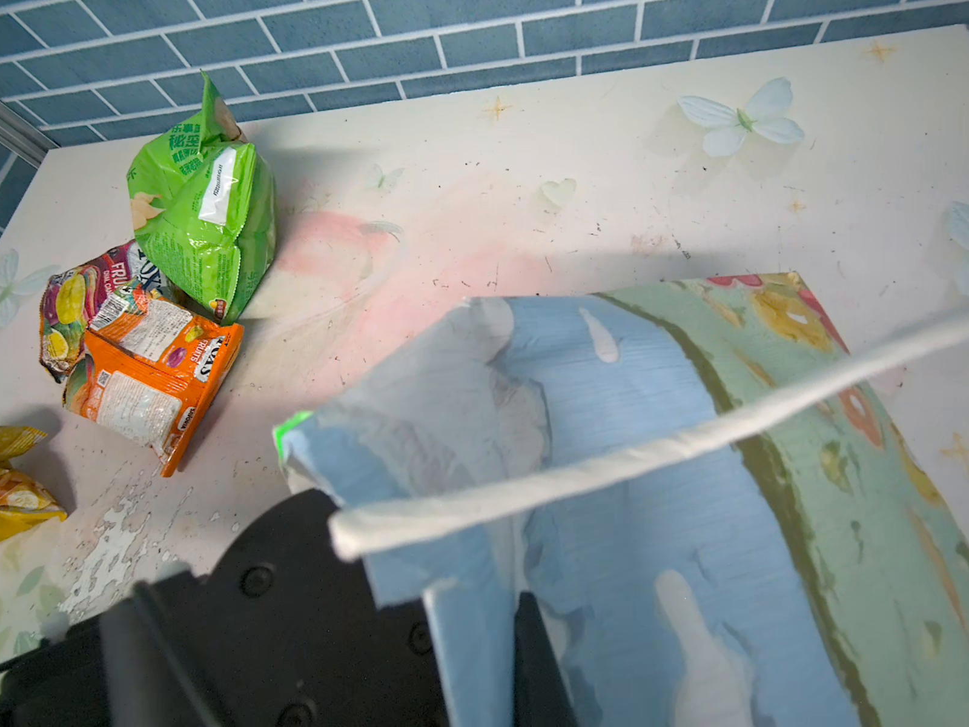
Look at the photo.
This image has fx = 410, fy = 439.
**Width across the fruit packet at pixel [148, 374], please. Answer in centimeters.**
13.2 cm

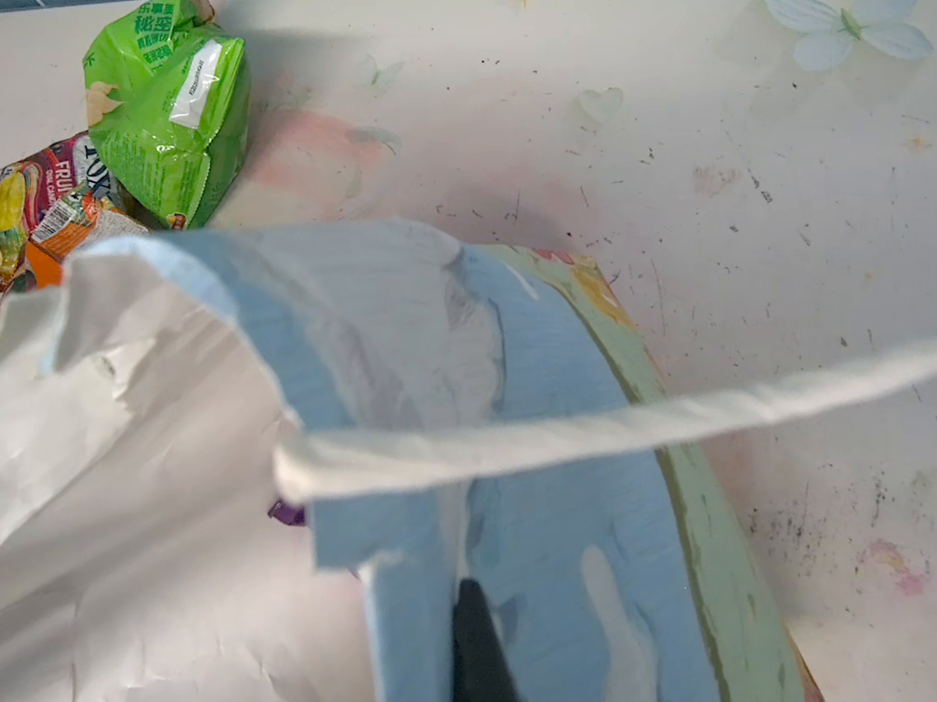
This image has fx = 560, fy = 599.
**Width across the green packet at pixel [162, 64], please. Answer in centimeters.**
15.3 cm

